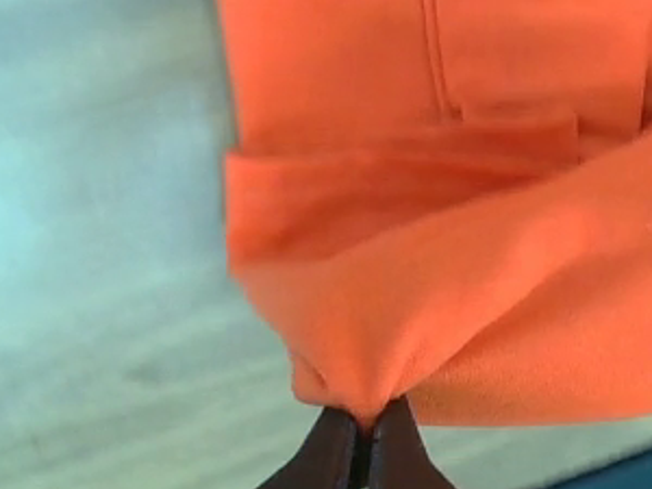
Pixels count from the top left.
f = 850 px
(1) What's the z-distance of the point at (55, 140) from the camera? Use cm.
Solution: 25.7 cm
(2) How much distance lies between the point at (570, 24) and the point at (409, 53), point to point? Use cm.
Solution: 5.3 cm
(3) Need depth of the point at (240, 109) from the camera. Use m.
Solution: 0.259 m
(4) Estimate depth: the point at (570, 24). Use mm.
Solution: 267 mm
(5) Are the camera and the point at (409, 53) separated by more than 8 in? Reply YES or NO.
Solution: YES
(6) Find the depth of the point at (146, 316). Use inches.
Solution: 11.2 in
